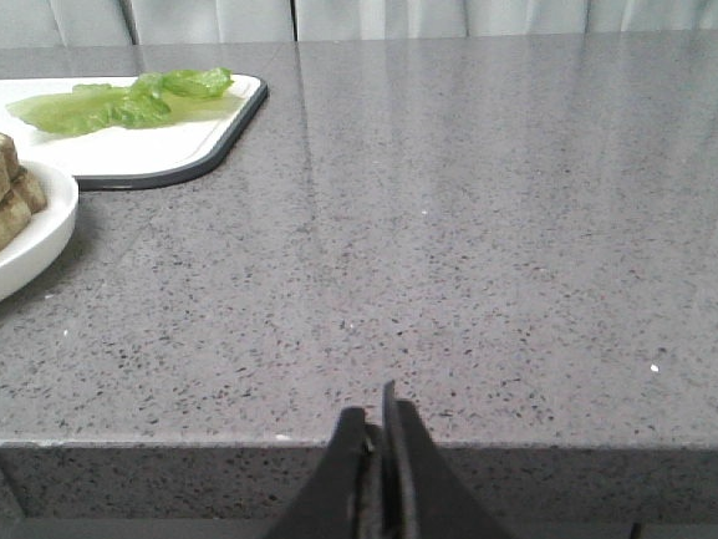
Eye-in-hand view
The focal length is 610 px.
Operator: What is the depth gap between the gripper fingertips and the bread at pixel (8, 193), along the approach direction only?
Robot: Approximately 21.0 cm.
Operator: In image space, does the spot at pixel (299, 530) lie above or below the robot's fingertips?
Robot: Below.
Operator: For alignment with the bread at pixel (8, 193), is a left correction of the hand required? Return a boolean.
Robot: True
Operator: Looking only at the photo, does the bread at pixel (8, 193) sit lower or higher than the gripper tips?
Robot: Higher.
